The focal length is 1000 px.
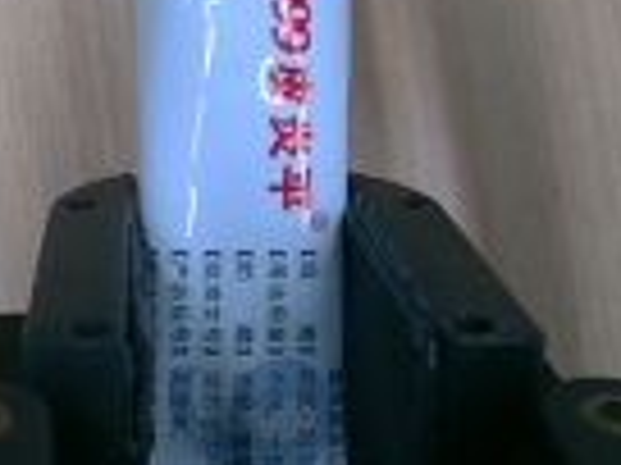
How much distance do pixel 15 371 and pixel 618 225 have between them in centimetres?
8.6

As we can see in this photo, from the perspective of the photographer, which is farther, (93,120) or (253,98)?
(93,120)

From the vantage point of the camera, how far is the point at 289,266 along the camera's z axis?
9.0 cm

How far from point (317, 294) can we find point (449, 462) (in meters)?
0.02

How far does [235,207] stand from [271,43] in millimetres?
15

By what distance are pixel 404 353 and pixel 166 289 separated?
23mm

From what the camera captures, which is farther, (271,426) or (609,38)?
(609,38)

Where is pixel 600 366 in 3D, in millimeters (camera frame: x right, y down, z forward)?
(36, 17, 135)

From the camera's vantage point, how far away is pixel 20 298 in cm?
12.3

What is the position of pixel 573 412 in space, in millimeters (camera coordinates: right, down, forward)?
(18, 12, 73)

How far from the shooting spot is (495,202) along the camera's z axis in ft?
0.44

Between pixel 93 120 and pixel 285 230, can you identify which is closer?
pixel 285 230

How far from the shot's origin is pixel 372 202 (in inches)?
3.75

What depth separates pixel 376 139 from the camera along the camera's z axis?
131 mm

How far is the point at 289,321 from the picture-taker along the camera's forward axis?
0.293 feet

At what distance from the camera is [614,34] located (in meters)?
0.14

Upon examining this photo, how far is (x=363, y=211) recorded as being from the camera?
9.4 cm
